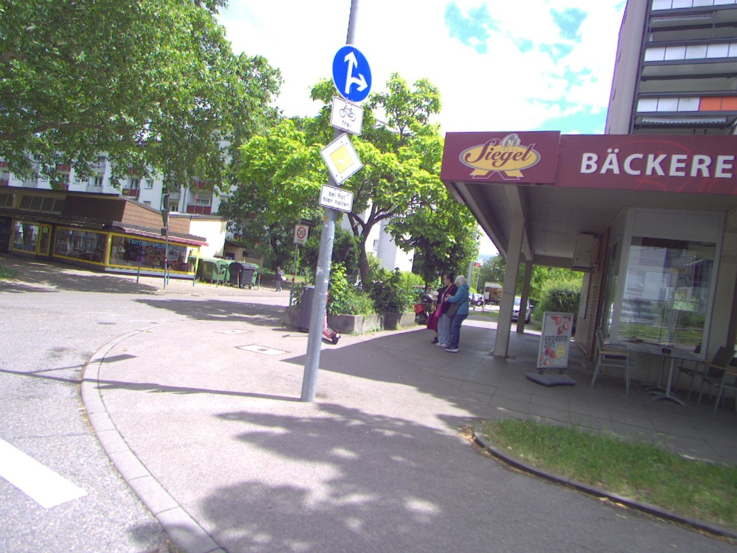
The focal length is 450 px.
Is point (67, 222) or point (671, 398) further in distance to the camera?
point (67, 222)

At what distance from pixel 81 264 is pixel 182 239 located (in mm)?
5131

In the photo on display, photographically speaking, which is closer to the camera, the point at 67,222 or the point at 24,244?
the point at 67,222

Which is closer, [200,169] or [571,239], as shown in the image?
[571,239]

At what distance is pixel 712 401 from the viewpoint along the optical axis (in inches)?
312

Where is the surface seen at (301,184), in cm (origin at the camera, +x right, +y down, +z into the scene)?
(-179, -234, 1203)

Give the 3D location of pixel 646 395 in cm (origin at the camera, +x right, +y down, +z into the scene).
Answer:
(463, 191, 772)

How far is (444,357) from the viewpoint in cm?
913

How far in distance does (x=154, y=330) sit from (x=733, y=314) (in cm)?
1090

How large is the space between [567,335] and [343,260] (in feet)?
19.5

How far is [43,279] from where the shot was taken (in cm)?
1718

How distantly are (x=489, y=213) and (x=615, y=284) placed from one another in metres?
3.40

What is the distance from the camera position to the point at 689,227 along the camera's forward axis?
8644mm

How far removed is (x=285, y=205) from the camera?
531 inches

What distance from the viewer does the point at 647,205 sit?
875 cm

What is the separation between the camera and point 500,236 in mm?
13241

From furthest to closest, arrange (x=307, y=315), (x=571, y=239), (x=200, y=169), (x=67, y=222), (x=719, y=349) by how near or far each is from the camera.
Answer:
(x=67, y=222), (x=200, y=169), (x=571, y=239), (x=307, y=315), (x=719, y=349)

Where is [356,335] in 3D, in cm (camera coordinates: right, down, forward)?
(-31, 136, 1079)

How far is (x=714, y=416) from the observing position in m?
6.89

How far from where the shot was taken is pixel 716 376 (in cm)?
782

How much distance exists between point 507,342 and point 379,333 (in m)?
3.41

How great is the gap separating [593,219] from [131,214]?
2234 centimetres

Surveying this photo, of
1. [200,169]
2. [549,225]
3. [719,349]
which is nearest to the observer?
[719,349]
